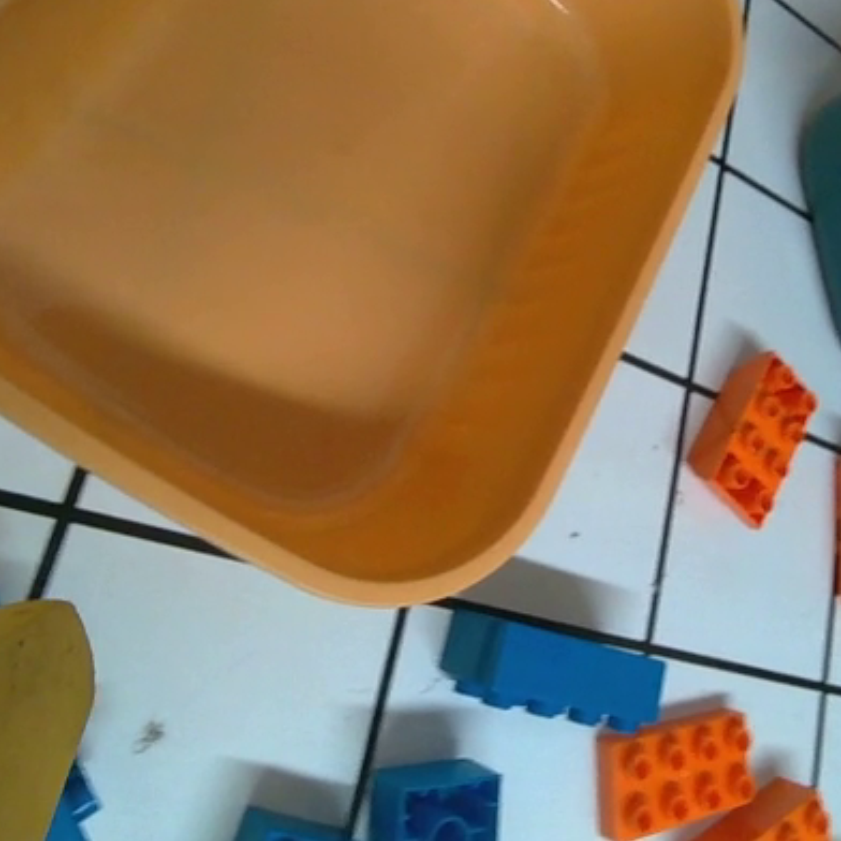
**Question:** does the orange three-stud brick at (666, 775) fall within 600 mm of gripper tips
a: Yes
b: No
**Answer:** a

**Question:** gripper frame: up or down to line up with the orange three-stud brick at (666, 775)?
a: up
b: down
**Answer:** b

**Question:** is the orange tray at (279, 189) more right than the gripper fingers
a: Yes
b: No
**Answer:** b

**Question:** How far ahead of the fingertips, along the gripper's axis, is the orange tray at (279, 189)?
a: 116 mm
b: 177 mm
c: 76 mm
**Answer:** b

